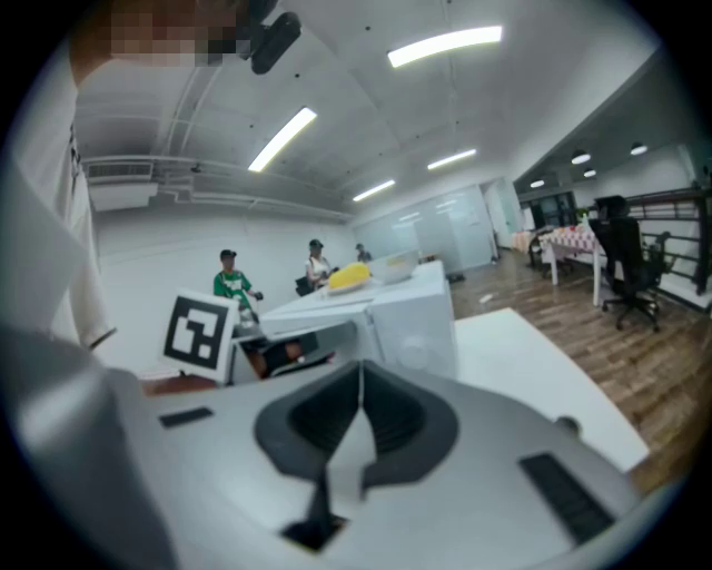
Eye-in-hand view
For the point at (507, 271) and the point at pixel (418, 324), whose distance to the camera is larger? Answer in JSON.

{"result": "point at (507, 271)"}

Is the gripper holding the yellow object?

No, the yellow object is resting on top of the white box-like unit, away from the gripper.

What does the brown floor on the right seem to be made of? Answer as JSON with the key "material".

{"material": "wood or wood-look planks"}

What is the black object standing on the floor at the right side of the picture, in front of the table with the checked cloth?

It is a black office chair on a wheeled base.

